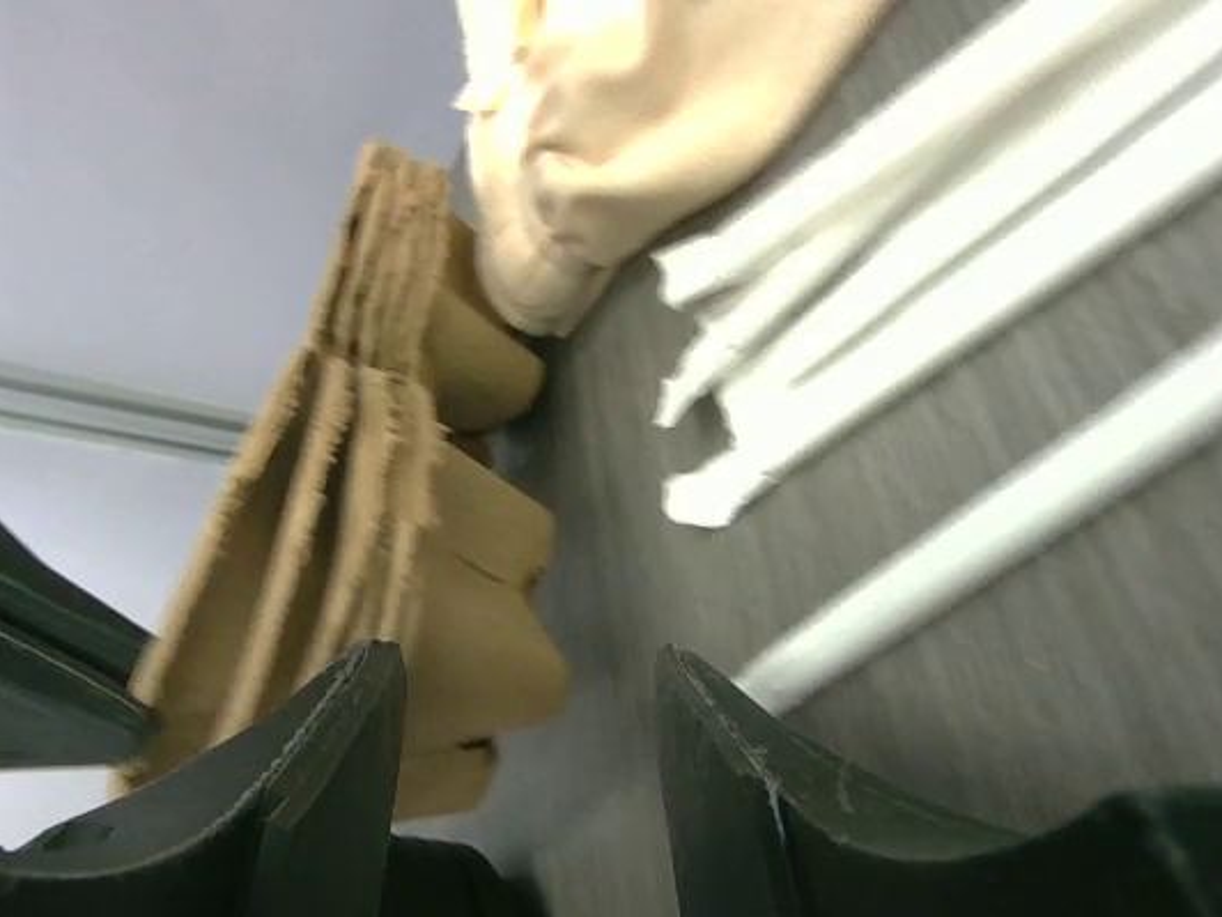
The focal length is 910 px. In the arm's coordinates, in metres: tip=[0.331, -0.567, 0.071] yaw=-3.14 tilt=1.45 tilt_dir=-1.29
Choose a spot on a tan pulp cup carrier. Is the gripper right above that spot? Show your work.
Tan pulp cup carrier: pixel (354, 527)
Spot straight below the gripper: (772, 696)
Gap right in the picture ≈ -0.022 m
Gap up in the picture ≈ 0.029 m
Picture right, in the arm's axes = (cos(yaw), sin(yaw)) = (cos(-3.14), sin(-3.14)) = (-1.000, -0.002)
Picture up, in the arm's axes = (-sin(yaw), cos(yaw)) = (0.002, -1.000)
Move = gap right * picture right + gap up * picture up = -0.022 * (-1.000, -0.002) + 0.029 * (0.002, -1.000) = (0.022, -0.029) m
New position = tip + move = (0.331, -0.567) + (0.022, -0.029) = (0.353, -0.596) m
Length of the move = sqrt(0.022^2 + (-0.029)^2) = 0.036 m
Lined up (within 0.02 m)? 0.036 >= 0.02, so no
